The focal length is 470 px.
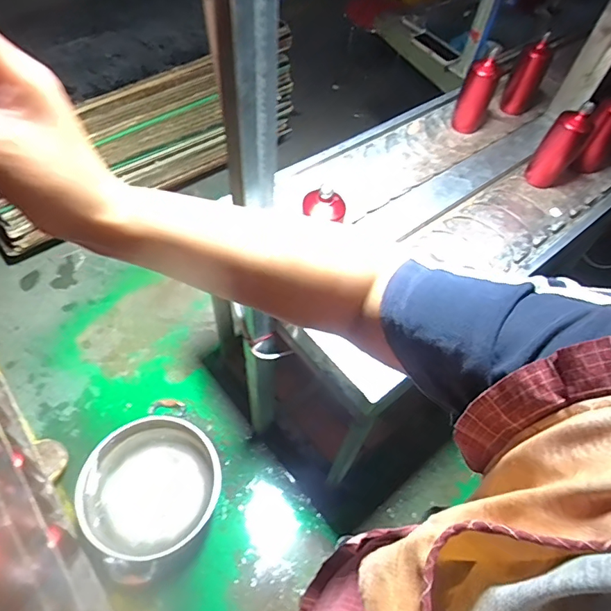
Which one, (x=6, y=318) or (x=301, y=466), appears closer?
(x=301, y=466)

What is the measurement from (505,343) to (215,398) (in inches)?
51.42

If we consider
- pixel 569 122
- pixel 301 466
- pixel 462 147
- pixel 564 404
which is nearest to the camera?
pixel 564 404

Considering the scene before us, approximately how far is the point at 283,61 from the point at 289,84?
0.286 feet

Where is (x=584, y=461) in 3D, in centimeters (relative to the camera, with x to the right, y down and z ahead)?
(12.1, 6.8, 20.6)

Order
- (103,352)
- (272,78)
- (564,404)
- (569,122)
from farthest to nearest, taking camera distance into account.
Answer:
(103,352) → (569,122) → (272,78) → (564,404)

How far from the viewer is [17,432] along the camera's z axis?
1.252 m

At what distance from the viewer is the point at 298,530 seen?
4.241ft

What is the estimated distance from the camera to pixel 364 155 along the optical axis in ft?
3.802

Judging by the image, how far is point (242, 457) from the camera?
1.366m

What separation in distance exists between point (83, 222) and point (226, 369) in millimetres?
1260

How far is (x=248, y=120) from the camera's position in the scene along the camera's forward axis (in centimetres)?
55.6

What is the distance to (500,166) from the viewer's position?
1.167 meters

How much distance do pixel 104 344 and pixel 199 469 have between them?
57.6 cm

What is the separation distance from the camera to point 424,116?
4.184ft

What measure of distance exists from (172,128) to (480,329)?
1625mm

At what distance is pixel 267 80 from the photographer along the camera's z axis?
52.9cm

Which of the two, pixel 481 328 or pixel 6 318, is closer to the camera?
pixel 481 328

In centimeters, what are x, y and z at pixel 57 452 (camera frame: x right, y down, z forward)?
(-67.1, 39.7, 128.3)

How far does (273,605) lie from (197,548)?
0.240 meters

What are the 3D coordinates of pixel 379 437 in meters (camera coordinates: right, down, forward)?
(0.213, 0.381, 1.365)

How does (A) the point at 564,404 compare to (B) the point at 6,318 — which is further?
(B) the point at 6,318

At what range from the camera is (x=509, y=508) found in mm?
225
